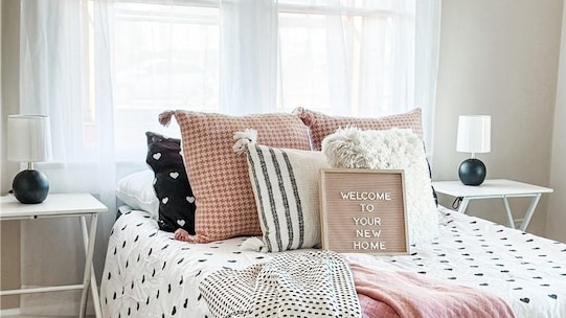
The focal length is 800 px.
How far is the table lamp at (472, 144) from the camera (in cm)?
384.6
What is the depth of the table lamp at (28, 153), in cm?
293.4
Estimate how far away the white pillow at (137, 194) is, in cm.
317.5
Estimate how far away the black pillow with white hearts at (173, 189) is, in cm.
294.7
